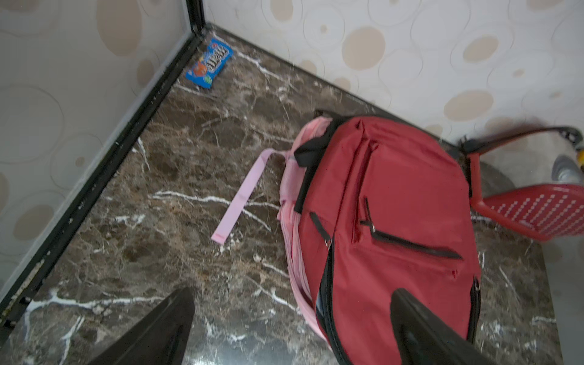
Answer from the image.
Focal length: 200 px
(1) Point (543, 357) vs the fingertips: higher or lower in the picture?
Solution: In the picture, point (543, 357) appears lower than the fingertips.
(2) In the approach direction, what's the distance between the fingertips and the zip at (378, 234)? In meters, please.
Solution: Still 0.205m.
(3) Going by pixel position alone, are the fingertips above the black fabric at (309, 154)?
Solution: No.
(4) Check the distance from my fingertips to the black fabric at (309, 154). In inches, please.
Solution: I'd put it at 11.6in.
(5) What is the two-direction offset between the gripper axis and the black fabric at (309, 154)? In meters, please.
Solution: The gripper should go 0.035m to the right and 0.037m down.
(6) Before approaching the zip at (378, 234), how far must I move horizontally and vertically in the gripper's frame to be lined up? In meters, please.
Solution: The alignment correction needed for the zip at (378, 234) in gripper coordinates is 0.148m to the right and 0.141m down.
